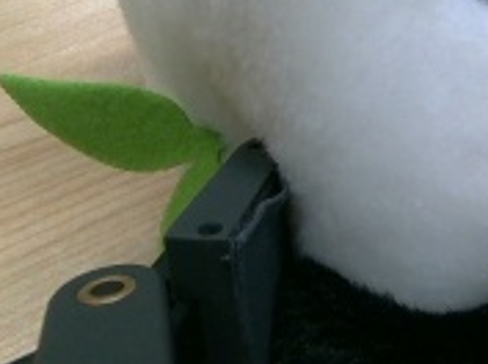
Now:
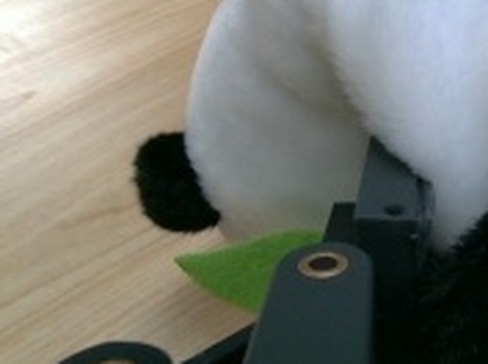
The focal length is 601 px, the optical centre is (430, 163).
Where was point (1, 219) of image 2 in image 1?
[63, 18]
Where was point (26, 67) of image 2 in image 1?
out of view
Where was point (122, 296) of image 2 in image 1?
hidden
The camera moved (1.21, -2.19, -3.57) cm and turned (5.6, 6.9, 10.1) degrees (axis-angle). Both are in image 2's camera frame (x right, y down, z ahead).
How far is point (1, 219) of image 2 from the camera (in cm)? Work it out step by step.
Match in image 1: (63, 18)
Lens distortion: too large to triangulate
Depth ≈ 18.5 cm
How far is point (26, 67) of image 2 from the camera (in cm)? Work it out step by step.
Match in image 1: out of view, so can't triangulate
Depth ≈ 22.4 cm
